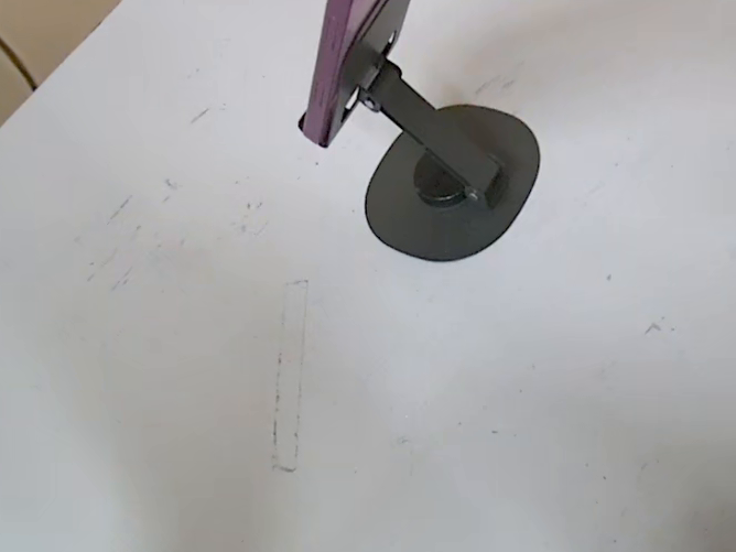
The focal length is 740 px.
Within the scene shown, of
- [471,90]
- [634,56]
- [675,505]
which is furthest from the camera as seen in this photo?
[471,90]

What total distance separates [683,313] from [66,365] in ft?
1.006

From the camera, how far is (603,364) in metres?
0.280

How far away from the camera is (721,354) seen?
26.3 cm

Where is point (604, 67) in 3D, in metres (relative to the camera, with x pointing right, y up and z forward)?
(0.114, 0.091, 0.353)

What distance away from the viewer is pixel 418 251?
343 millimetres

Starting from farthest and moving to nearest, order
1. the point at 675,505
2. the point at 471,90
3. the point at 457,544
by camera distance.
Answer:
the point at 471,90 → the point at 457,544 → the point at 675,505

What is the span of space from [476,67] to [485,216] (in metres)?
0.089

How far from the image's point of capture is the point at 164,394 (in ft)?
1.201

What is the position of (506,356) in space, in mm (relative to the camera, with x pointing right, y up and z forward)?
(59, -32, 299)

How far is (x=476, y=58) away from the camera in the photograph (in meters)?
0.391

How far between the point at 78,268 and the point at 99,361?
0.067 metres

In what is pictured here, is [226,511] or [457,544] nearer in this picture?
[457,544]

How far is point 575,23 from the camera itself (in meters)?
0.374

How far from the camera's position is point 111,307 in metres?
0.411

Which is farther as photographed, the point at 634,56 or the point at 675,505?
the point at 634,56

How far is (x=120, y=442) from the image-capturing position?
363mm

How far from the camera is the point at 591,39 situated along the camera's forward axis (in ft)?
1.199

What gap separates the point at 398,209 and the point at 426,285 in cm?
4.4

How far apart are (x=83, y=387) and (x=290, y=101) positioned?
181 mm

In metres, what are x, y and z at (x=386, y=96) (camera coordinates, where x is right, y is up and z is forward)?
(0.010, 0.069, 0.324)

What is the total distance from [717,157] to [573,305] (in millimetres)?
86

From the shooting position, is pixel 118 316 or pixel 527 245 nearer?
pixel 527 245
